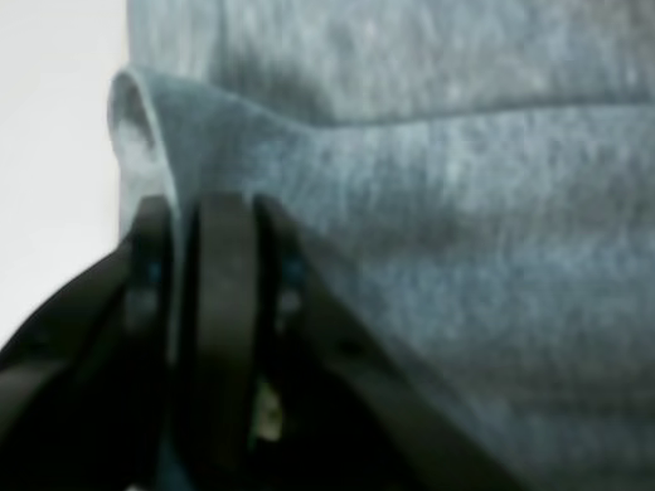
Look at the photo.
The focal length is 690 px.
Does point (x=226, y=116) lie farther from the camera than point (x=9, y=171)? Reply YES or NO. NO
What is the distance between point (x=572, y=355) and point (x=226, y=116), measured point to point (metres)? About 0.083 m apart.
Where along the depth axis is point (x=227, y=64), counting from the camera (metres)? Depth: 0.151 m.
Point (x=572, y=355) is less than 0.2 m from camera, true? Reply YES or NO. YES
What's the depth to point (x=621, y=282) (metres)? 0.144 m, roughly.
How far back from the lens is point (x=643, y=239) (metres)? That's 0.146 m.
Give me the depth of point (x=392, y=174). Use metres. It's 0.145 m away.
